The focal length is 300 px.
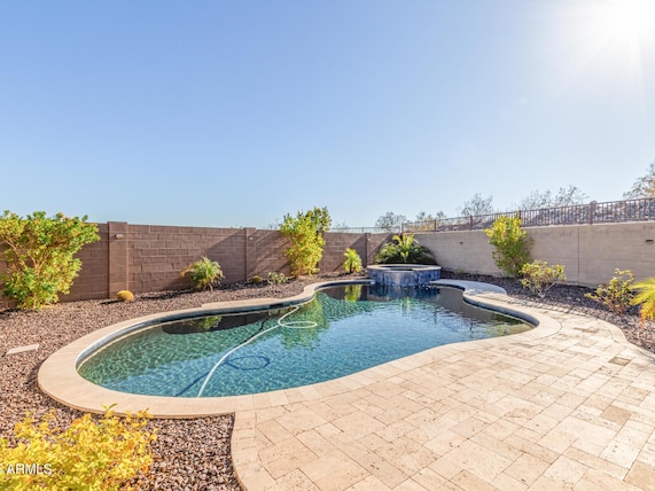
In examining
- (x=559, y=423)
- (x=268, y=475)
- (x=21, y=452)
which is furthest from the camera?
(x=559, y=423)

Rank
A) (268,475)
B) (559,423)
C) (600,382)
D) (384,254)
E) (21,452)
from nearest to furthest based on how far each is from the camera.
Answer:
1. (21,452)
2. (268,475)
3. (559,423)
4. (600,382)
5. (384,254)

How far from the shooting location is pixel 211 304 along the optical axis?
8.34 metres

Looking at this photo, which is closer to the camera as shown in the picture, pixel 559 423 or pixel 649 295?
pixel 559 423

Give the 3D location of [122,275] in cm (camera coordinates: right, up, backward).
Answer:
(-614, -92, -937)

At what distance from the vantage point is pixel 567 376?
151 inches

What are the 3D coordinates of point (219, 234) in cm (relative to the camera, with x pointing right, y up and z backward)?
(-394, 39, -1138)

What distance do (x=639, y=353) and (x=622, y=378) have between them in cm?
130

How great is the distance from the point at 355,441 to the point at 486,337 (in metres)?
4.77

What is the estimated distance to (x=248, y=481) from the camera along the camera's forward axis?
2183mm

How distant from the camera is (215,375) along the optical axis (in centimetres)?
479

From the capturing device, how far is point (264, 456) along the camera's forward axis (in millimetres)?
2460

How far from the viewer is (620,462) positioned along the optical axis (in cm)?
229

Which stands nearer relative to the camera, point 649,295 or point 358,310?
point 649,295

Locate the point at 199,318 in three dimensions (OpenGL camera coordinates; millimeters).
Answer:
(-3201, -1838, -7763)

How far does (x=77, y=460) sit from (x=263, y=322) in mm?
5898

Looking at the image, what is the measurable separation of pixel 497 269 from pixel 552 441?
1162 cm

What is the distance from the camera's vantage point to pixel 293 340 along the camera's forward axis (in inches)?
251

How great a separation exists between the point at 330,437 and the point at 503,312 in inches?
269

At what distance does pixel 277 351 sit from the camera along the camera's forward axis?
573 cm

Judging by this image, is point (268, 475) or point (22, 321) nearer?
point (268, 475)

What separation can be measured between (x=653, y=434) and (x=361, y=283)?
10.5 meters

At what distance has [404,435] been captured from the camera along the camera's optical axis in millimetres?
2688
